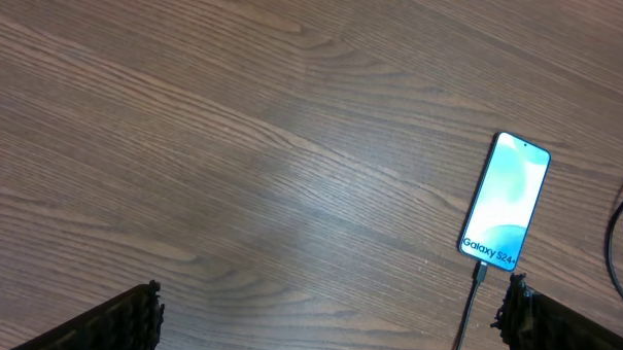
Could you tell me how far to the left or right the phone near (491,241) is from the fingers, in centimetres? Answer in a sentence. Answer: The left/right gap between the gripper fingers and the phone near (491,241) measures 20.0 centimetres right.
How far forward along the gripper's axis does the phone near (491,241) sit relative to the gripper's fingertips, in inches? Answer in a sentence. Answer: Only counting the approach direction, the phone near (491,241) is forward of the fingertip plane by 10.0 inches.
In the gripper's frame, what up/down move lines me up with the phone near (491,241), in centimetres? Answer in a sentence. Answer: In the gripper's own frame, the vertical correction needed to align with the phone near (491,241) is 16.0 centimetres down.
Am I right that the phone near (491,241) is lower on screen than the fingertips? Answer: No.
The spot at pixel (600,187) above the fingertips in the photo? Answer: Yes.
